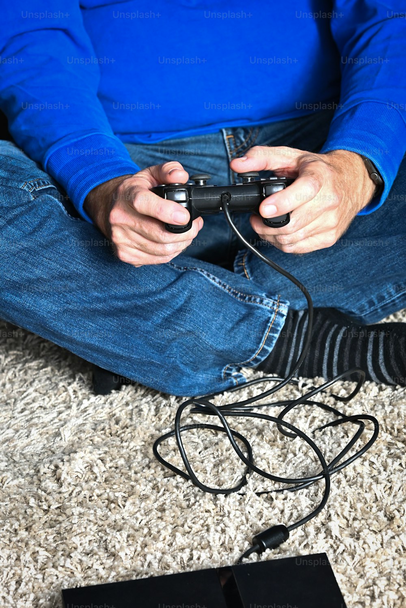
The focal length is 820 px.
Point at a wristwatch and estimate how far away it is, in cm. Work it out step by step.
Location: (374, 175)
Endpoints: (363, 154), (381, 193)
Apparent size = sqrt((381 - 363)^2 + (193 - 154)^2) = 43 px
True size ≈ 5.2 cm
Depth = focal length * true size / apparent size = 820 * 5.2 / 43 = 99.2 cm
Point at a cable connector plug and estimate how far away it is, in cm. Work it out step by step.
Location: (271, 537)
Endpoints: (252, 543), (288, 529)
Apparent size = sqrt((288 - 252)^2 + (543 - 529)^2) = 39 px
True size ≈ 3.9 cm
Depth = focal length * true size / apparent size = 820 * 3.9 / 39 = 82.0 cm
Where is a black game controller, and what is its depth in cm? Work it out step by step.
Location: (223, 194)
Endpoints: (152, 191), (293, 180)
Apparent size = sqrt((293 - 152)^2 + (191 - 180)^2) = 141 px
True size ≈ 14.7 cm
Depth = focal length * true size / apparent size = 820 * 14.7 / 141 = 85.5 cm
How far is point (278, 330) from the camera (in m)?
1.077
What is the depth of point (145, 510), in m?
0.906
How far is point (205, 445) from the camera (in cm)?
99.0
